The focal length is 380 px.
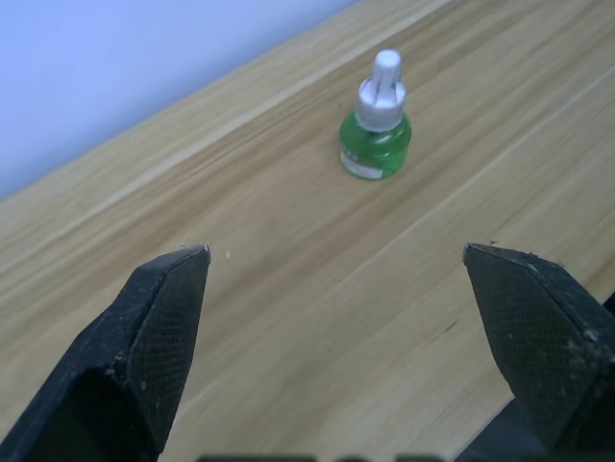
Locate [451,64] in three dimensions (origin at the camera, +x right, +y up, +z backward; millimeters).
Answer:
(115, 130, -304)

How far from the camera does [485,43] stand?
314 mm

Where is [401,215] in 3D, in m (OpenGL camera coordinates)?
(0.058, 0.008, -0.238)

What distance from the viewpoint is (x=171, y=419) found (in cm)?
7.3

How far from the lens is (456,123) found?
0.27 m

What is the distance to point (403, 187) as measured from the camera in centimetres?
24.8

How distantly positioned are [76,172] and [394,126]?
22.8cm

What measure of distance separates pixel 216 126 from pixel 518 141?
217 mm

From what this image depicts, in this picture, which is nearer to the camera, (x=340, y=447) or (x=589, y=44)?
(x=340, y=447)

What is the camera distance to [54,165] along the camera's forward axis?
0.28 metres

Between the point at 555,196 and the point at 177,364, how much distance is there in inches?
9.75

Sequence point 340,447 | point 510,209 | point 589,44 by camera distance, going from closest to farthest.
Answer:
1. point 340,447
2. point 510,209
3. point 589,44

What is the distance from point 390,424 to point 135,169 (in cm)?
23.5

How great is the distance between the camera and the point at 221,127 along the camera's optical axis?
0.29 meters

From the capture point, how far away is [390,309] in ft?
0.69

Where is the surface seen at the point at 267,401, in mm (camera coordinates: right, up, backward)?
(-20, -88, -192)

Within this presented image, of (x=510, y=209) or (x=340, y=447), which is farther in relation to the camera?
(x=510, y=209)

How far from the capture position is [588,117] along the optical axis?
0.877 ft

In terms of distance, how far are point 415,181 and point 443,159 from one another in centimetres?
2.7

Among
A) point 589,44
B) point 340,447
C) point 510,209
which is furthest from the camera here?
point 589,44

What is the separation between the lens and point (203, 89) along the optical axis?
30.5 cm

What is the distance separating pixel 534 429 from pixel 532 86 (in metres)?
0.29

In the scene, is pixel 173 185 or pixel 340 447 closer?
pixel 340 447
